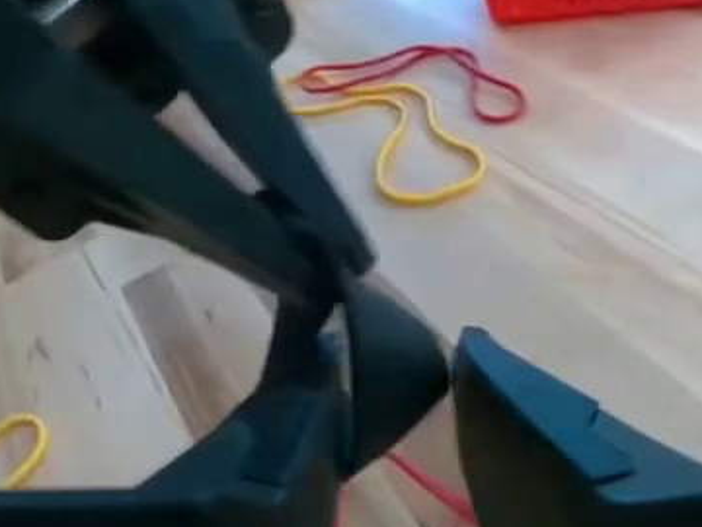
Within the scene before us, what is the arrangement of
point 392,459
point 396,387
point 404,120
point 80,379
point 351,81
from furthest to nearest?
point 351,81 → point 404,120 → point 80,379 → point 392,459 → point 396,387

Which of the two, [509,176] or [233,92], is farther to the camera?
[509,176]

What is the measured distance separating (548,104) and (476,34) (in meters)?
0.081

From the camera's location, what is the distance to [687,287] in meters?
0.211

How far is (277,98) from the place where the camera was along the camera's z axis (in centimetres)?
9.4

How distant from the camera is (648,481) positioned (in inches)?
2.33

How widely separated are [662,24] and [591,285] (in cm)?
18.2

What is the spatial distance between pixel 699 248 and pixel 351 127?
0.162m

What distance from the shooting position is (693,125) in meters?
0.264

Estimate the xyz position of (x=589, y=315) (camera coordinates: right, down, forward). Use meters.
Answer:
(0.079, 0.017, 0.211)

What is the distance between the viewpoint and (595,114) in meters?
0.281

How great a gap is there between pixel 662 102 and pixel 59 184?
0.836ft

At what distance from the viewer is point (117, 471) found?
203 millimetres

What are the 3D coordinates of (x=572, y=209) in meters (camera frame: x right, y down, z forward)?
(0.085, -0.021, 0.244)

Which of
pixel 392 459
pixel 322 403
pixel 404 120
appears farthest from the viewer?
pixel 404 120

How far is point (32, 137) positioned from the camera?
94mm

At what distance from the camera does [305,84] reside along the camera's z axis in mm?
344

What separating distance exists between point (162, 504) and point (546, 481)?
4.7 centimetres

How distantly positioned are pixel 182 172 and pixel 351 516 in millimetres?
125

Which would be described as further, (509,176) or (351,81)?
(351,81)

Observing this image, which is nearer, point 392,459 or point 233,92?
point 233,92

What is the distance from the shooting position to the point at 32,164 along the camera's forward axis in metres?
0.114

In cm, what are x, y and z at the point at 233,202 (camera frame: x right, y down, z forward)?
(-1.7, -0.9, 8.9)
